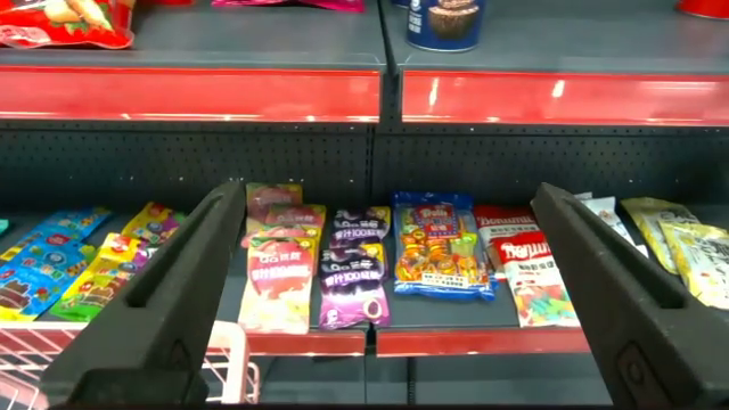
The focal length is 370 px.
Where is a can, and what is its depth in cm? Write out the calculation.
Position in the image: (444, 21)
Endpoints: (408, 25), (480, 25)
Span in pixels = 480 − 408 = 72 px
Physical span ≈ 6.0 cm
Depth = focal length × physical span ÷ span in pixels = 370 × 6.0 ÷ 72 = 30.8 cm
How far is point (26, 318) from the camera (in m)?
0.607
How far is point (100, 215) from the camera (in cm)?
74.3
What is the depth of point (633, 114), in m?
0.295
